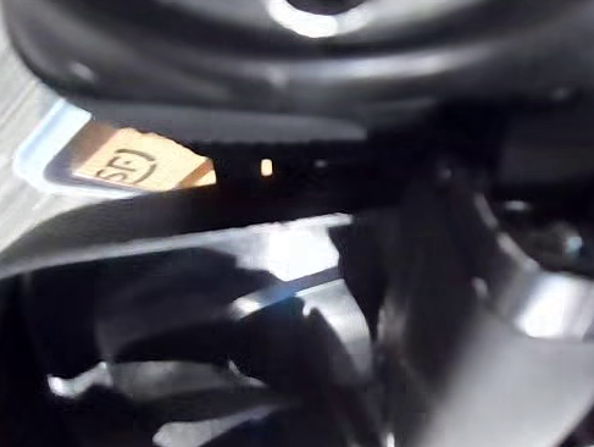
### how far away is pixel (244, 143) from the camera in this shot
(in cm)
About 7.3 centimetres.

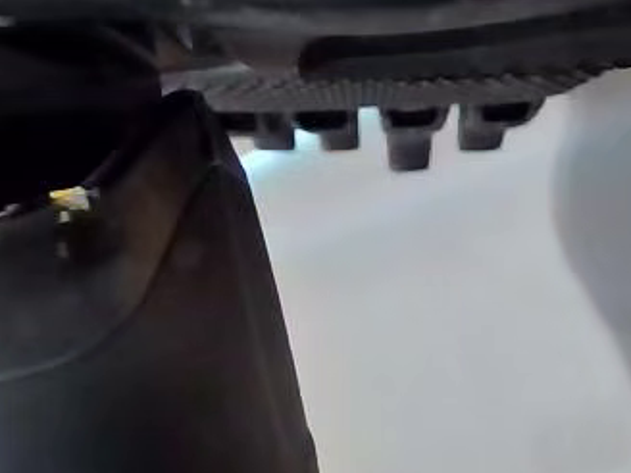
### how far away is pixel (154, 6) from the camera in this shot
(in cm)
About 5.9 centimetres.

